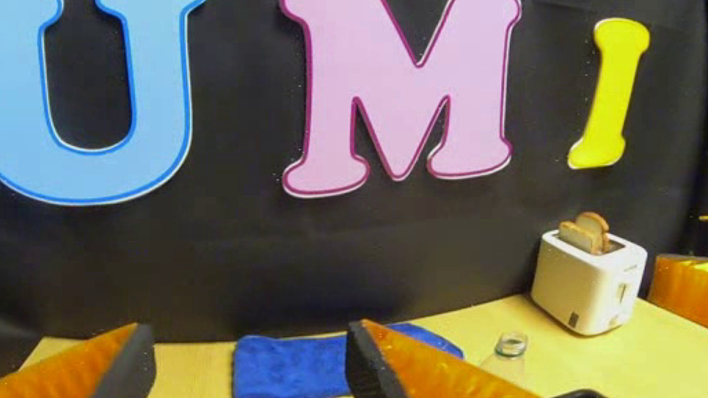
Q: Can you measure the white toaster at (588, 281) to the blue cloth at (294, 368)?
A: 49.9 cm
Q: If I'm looking through this camera, how far away is the blue cloth at (294, 368)?
A: 63.8 cm
Q: Looking at this photo, is the white toaster at (588, 281) or point (244, 10) farther from where the picture was taken?
A: the white toaster at (588, 281)
Q: Which is the closer of the two, point (274, 103) or point (543, 243)?
A: point (274, 103)
